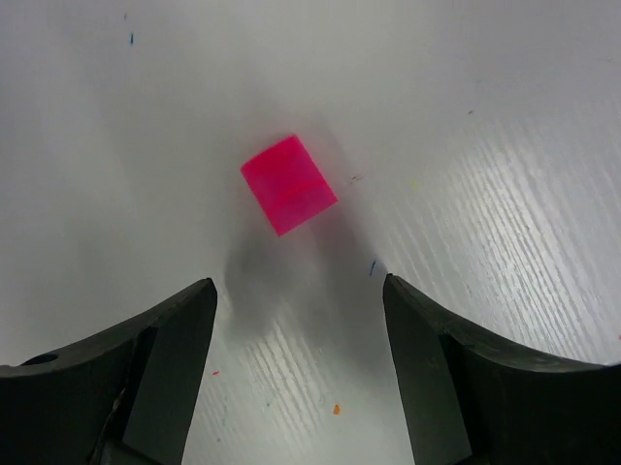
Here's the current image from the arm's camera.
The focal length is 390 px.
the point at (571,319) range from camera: 0.148 m
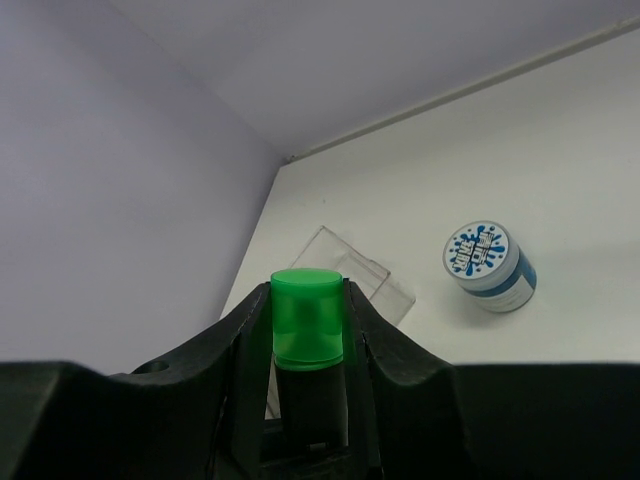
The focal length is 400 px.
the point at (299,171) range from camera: 0.805 m
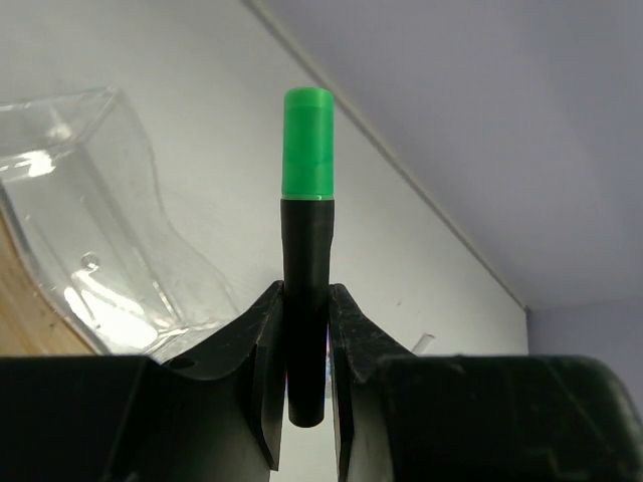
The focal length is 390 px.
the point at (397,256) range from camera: 0.522 m
